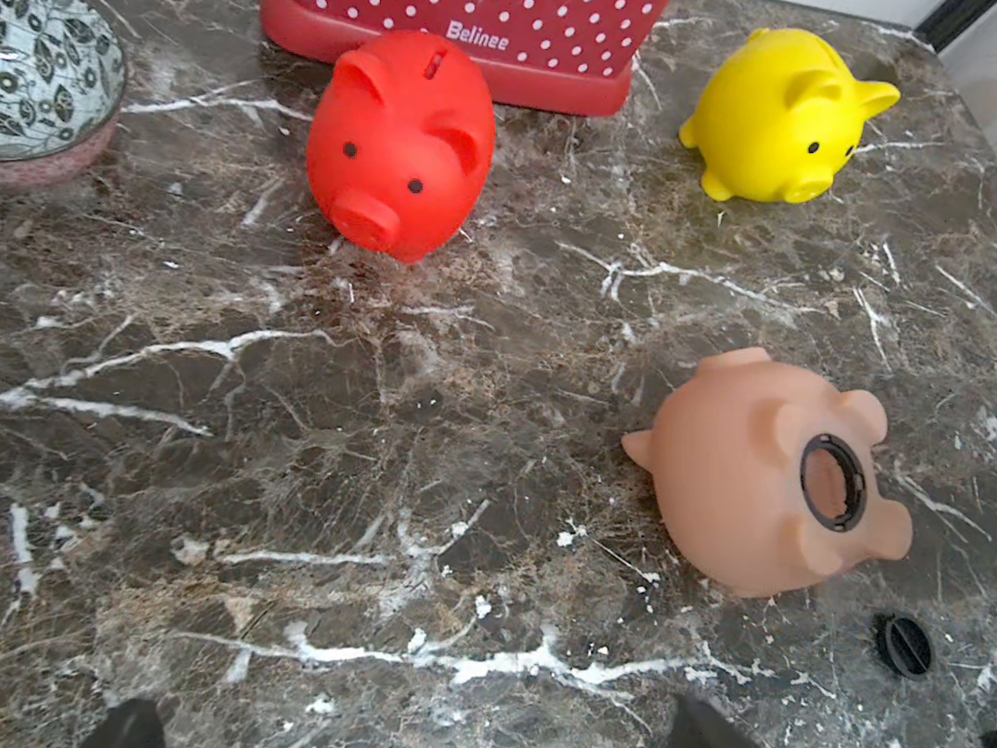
Tapping the red piggy bank at (399,149) on its left side as the camera sees it: will that move the red piggy bank at (399,149) away from the peach-pink piggy bank at (758,443)?

no

In the picture, is moving to the yellow piggy bank at (783,111) from the centre a move towards or away from the left edge?

away from

If the red piggy bank at (399,149) tows the peach-pink piggy bank at (758,443) behind it, which way is the pair heading in the image, right or left?

left

